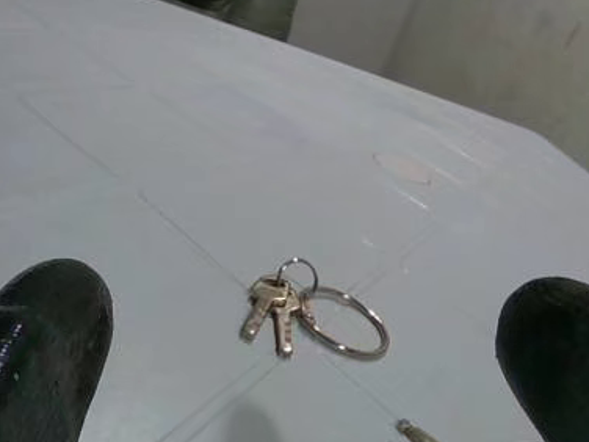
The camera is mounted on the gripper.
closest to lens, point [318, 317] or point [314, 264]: Point [318, 317].
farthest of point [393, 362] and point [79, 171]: Point [79, 171].
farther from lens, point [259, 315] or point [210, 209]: Point [210, 209].
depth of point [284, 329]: 24 cm.
